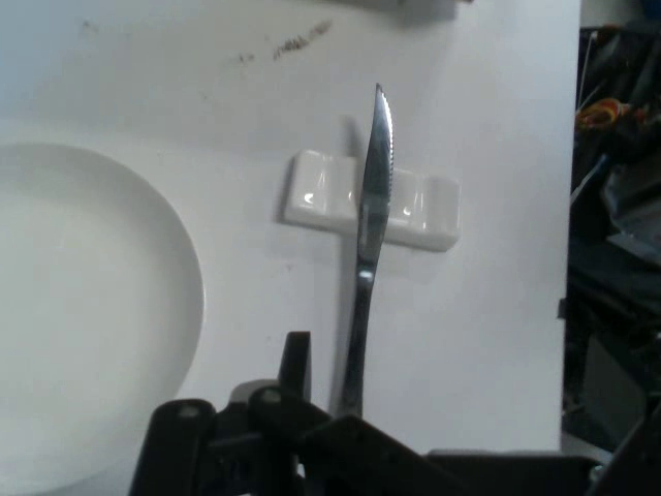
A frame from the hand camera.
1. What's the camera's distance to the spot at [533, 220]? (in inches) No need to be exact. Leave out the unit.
16
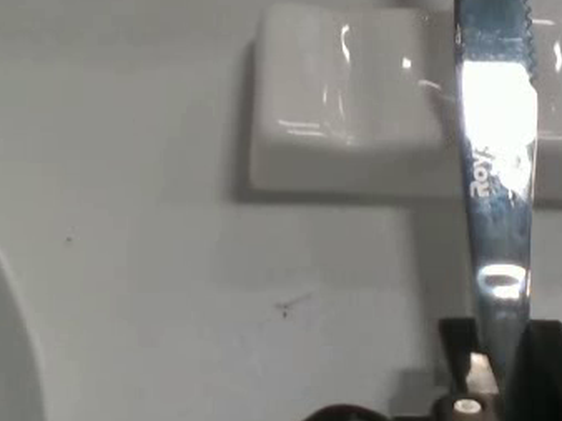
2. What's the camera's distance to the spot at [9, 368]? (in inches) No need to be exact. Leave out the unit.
8
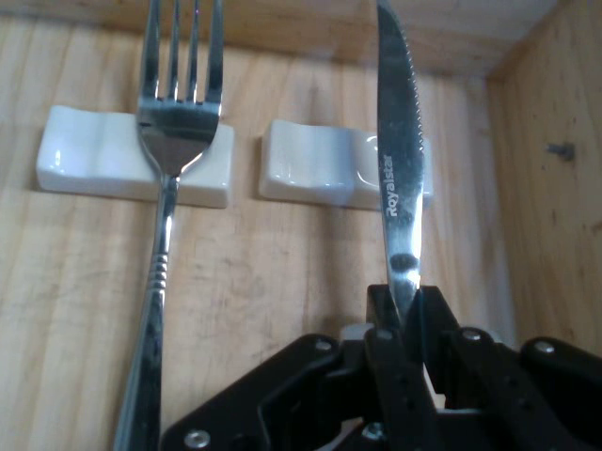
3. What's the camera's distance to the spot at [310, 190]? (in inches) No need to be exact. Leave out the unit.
9
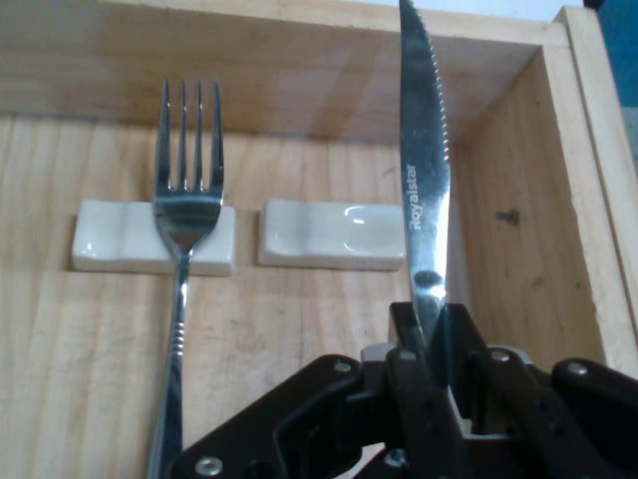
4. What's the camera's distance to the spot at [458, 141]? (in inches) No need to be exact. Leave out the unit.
14
